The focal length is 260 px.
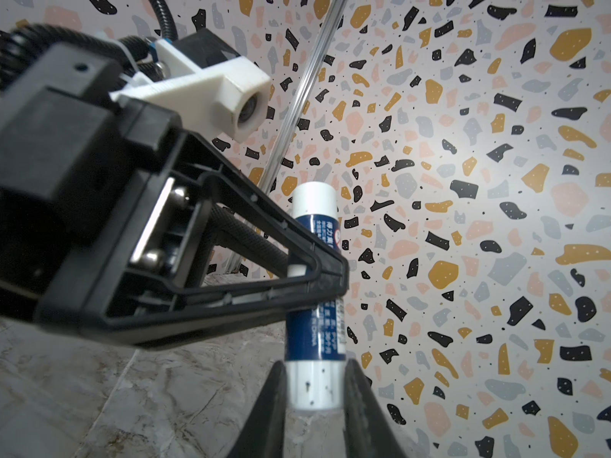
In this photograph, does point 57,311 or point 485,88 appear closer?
point 57,311

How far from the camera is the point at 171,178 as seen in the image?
8.3 cm

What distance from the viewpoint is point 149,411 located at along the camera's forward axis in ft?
1.243

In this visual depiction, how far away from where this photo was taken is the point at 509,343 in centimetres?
50.1

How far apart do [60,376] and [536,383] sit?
2.588 ft

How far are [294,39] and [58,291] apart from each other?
0.854 m

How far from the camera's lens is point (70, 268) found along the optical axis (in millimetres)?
66

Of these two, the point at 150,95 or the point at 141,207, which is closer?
the point at 141,207

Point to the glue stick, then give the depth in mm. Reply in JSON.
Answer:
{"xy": [314, 333], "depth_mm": 96}

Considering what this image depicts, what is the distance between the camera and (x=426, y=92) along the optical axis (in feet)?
2.083

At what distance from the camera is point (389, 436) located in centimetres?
6.1

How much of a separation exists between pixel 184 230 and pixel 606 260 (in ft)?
2.223

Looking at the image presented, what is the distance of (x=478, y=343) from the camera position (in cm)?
52.9

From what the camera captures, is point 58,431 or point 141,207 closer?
point 141,207

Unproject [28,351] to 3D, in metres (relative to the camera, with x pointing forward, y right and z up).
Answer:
(0.382, -0.392, -0.163)

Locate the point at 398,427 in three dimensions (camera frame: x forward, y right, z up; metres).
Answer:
(0.581, 0.213, -0.424)

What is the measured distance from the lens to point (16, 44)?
0.282 ft

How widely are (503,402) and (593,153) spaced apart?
0.483m
